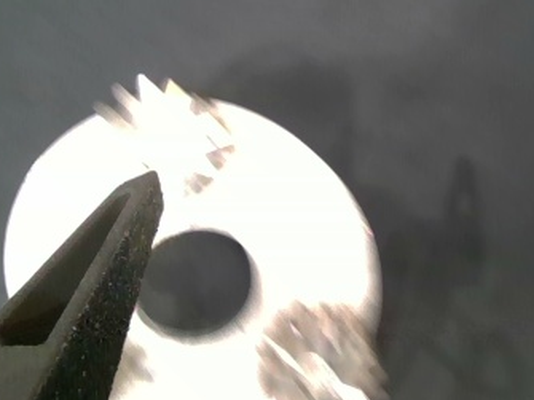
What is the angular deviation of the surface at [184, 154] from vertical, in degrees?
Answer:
about 87 degrees
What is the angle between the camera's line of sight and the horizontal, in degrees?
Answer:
about 79 degrees
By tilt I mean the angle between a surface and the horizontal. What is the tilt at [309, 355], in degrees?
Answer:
about 1 degree
